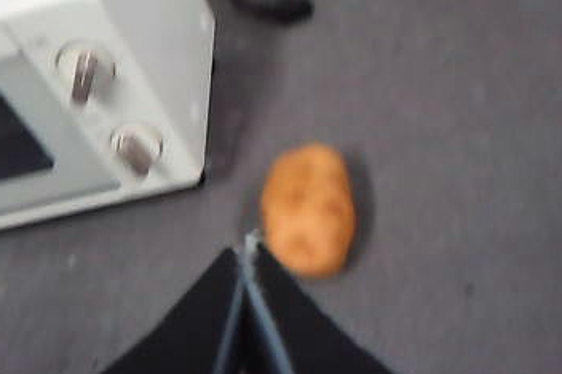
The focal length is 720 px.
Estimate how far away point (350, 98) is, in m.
0.59
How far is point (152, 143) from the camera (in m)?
0.51
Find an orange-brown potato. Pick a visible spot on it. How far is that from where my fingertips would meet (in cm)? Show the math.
Where the fingertips would meet: at (250, 262), depth ≈ 13.4 cm
Orange-brown potato: at (307, 205), depth ≈ 45.3 cm
Forward = object depth − fingertip depth = 45.3 − 13.4 = 31.9 cm
Right of the fingertips ≈ 3.6 cm
Down from the fingertips ≈ 2.6 cm
Distance = √(forward² + right² + down²) = √(31.9² + 3.6² + 2.6²) = 32.2 cm
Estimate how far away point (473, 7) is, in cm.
62.2
